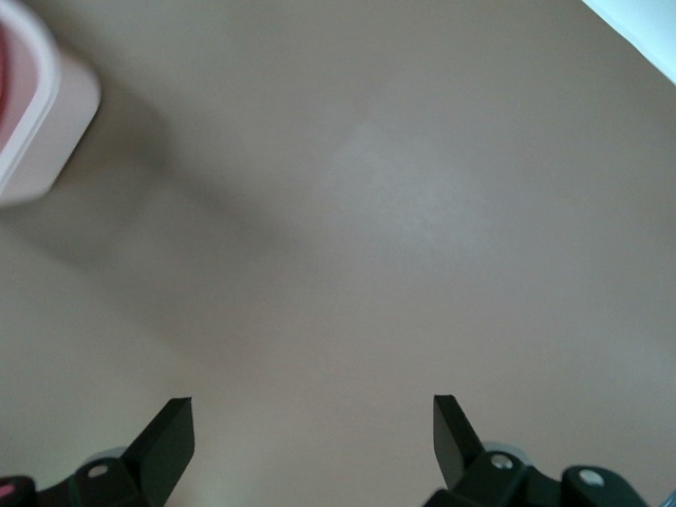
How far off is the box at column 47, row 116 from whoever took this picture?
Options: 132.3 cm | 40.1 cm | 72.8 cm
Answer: 40.1 cm
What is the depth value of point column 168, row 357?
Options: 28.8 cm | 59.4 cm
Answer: 59.4 cm
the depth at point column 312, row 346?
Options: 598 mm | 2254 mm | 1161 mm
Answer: 598 mm
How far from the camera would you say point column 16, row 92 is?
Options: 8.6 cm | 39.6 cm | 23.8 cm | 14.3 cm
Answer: 39.6 cm
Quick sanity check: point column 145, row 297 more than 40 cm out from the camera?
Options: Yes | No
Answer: Yes
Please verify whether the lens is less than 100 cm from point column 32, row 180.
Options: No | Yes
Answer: Yes
